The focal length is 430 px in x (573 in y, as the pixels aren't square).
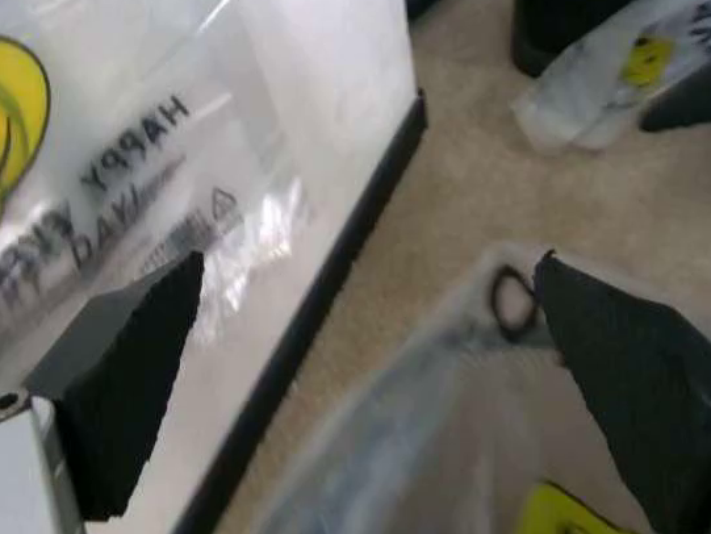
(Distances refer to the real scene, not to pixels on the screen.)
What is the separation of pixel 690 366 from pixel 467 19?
0.867 meters

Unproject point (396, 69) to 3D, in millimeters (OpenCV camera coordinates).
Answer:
(57, -207, 602)

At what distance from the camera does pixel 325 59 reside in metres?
0.467

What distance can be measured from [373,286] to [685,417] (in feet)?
1.616

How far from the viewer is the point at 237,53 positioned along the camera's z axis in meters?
0.273

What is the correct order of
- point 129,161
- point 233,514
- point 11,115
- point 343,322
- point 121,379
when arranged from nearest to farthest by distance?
point 121,379, point 11,115, point 129,161, point 233,514, point 343,322

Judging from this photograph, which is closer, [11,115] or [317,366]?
[11,115]

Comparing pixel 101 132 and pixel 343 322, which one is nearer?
pixel 101 132

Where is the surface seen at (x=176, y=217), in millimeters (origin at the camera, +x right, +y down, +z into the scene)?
(-125, -26, 294)

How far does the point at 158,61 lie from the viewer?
247mm

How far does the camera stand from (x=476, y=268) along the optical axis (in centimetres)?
54.9

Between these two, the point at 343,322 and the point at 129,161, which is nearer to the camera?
the point at 129,161

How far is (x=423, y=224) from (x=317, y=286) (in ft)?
0.562

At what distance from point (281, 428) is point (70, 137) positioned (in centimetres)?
33.8

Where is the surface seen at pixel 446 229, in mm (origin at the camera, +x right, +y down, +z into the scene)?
(124, -38, 592)

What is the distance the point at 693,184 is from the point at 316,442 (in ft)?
1.624

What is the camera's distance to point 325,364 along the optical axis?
1.731 feet

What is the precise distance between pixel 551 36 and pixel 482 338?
0.376 metres

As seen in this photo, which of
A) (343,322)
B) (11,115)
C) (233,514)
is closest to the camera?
(11,115)

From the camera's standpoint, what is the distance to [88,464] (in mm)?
73

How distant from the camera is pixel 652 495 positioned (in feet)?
0.284

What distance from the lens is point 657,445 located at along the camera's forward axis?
8.6 cm

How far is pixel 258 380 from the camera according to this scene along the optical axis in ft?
1.560
